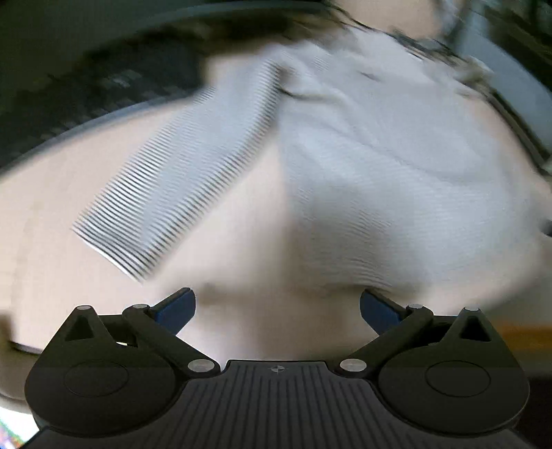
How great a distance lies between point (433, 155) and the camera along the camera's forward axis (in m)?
0.23

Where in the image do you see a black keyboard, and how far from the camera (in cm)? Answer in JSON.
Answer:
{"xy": [86, 93], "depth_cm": 22.5}

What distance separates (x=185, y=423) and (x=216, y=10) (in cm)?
36.6

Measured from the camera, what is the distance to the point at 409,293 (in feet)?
0.52

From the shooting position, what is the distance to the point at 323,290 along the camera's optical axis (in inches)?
6.15

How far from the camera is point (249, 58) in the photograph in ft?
1.09

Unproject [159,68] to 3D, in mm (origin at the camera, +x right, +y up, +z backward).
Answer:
(-153, 194, -253)

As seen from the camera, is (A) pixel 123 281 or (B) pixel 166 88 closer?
(A) pixel 123 281

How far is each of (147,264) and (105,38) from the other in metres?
0.31

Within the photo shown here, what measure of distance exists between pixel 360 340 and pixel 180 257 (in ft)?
0.42

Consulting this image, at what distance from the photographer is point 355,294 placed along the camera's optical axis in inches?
6.12

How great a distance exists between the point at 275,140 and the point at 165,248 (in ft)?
0.43

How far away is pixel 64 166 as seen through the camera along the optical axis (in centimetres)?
21.4

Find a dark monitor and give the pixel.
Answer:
[103, 27]

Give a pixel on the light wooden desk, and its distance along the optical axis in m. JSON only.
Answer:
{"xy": [241, 241], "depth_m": 0.172}

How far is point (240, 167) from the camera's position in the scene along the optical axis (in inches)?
8.10

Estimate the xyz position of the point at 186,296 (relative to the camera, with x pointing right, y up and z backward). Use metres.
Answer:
(-0.048, -0.036, -0.120)

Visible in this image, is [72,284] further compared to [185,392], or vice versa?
[72,284]

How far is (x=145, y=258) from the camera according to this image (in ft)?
0.54

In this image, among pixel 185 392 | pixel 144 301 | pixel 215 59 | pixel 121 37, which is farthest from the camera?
pixel 215 59
